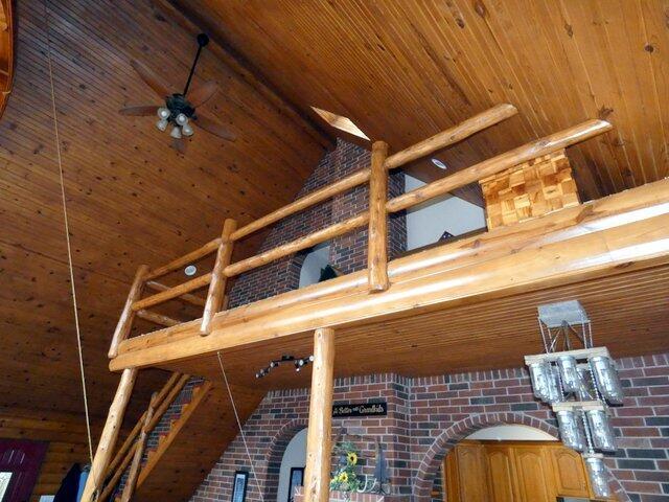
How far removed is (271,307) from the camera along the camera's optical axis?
12.2 ft

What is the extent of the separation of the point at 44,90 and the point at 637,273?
6.49 m

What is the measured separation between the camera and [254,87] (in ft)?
21.9

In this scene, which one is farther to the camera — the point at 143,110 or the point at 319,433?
the point at 143,110

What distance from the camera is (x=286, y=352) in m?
4.33

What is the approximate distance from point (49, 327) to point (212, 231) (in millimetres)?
2894

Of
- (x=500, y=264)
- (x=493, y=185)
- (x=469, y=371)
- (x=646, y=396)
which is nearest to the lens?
(x=500, y=264)

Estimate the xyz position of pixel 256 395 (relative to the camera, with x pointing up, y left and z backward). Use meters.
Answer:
(-2.24, 1.20, -6.50)

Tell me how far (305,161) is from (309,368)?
14.4 ft

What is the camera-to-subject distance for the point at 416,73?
3.50 meters

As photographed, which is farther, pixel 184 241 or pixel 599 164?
pixel 184 241

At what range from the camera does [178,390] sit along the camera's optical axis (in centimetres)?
690

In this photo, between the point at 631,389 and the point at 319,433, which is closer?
the point at 319,433

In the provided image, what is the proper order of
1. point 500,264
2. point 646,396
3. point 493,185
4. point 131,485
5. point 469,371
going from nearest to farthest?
point 500,264 → point 493,185 → point 646,396 → point 469,371 → point 131,485

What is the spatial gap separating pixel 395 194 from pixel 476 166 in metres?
3.82

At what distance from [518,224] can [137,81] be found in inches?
217

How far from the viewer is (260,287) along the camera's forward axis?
7910 mm

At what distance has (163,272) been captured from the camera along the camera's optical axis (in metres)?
5.57

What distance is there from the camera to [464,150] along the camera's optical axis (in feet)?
13.8

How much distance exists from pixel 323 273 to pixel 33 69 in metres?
4.42

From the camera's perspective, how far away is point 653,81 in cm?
247

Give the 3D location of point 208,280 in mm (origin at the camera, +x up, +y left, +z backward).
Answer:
(-329, 1390, -4641)

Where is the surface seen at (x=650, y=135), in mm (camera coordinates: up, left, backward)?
(789, -2161, -2875)
